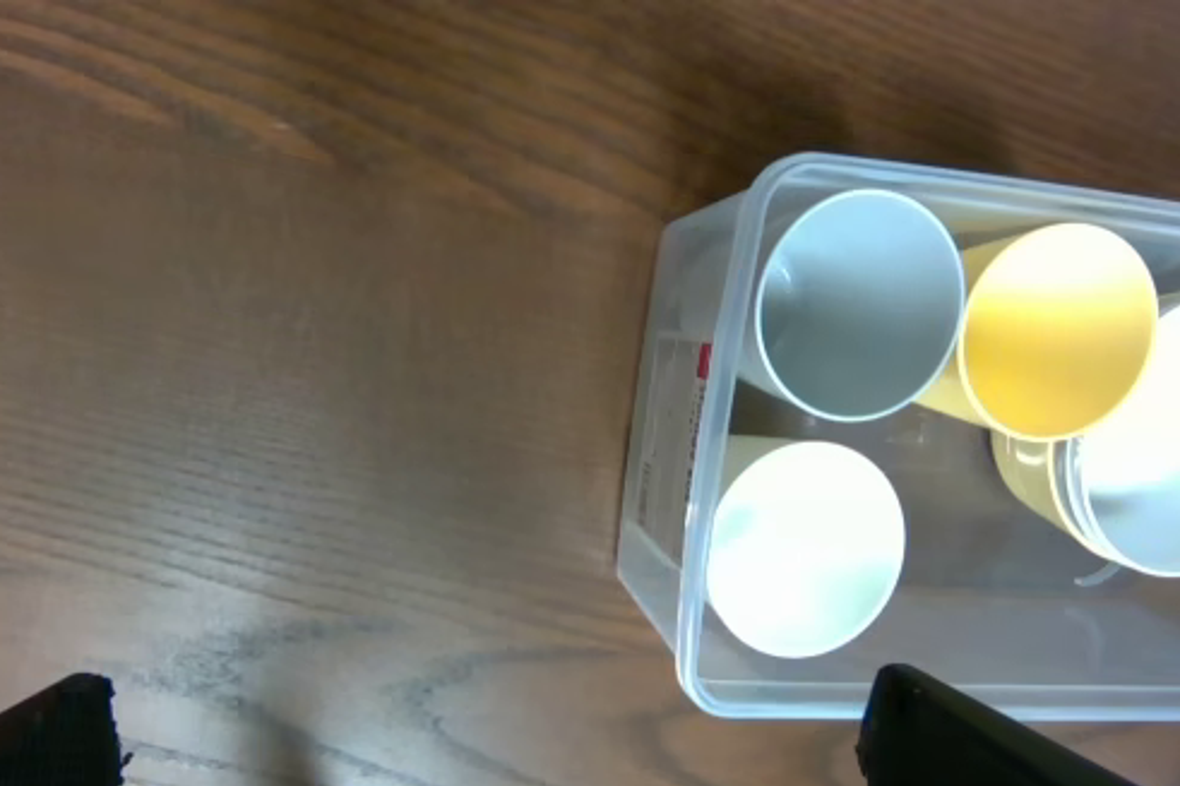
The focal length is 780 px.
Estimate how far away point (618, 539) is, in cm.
34.3
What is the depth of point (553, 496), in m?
0.344
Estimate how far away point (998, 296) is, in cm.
29.7
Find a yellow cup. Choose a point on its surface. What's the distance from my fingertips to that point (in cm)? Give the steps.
Where the fingertips would meet: at (467, 710), depth: about 9.5 cm
Yellow cup: at (1058, 328), depth: about 29.1 cm
Ahead = object depth - fingertip depth = 29.1 - 9.5 = 19.6 cm
Right of the fingertips: about 22.0 cm
Down from the fingertips: about -7.4 cm
Total distance = sqrt(ahead^2 + right^2 + down^2) = sqrt(19.6^2 + 22.0^2 + (-7.4)^2) = 30.4 cm
